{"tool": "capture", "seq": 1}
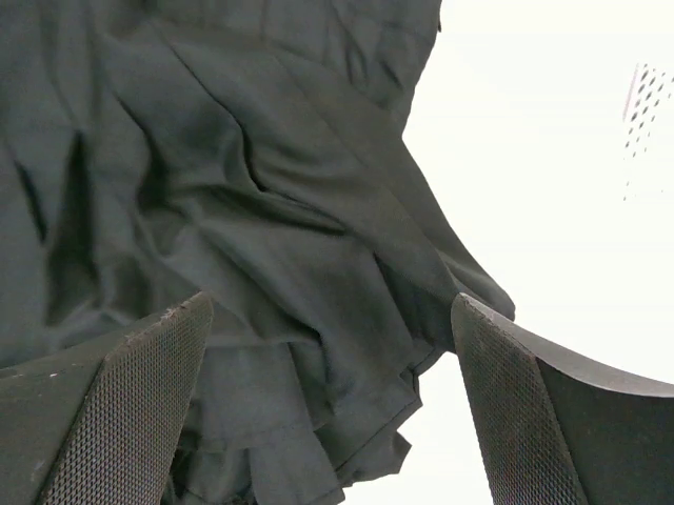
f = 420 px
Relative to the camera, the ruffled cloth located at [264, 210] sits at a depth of 24.1 cm.
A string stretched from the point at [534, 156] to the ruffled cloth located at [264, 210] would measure 21.0 cm.
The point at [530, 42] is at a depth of 31.0 cm.
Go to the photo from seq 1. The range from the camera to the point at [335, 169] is 24.1 cm.
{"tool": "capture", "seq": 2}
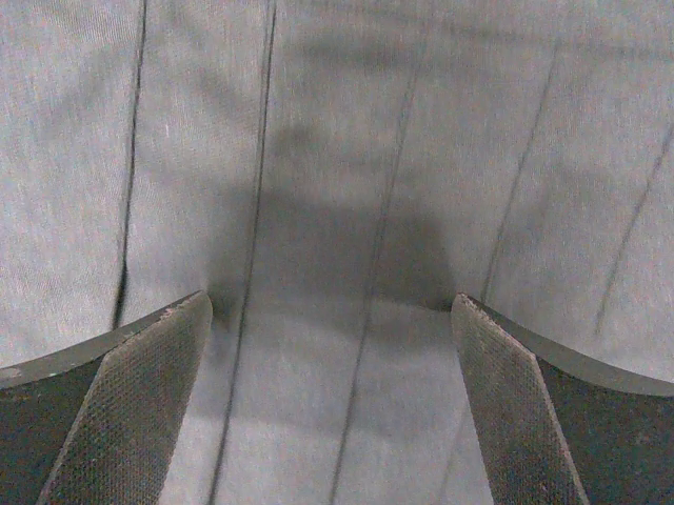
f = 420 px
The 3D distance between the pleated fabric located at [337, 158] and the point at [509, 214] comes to 6.1 cm.
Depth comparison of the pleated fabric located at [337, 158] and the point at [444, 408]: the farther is the point at [444, 408].
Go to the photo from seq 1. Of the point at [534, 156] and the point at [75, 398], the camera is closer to the point at [75, 398].
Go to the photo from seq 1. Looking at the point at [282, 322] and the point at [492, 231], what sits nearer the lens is the point at [282, 322].
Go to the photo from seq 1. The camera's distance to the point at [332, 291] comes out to 24.2 cm.
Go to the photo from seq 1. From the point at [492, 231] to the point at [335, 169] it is 14.0 cm.
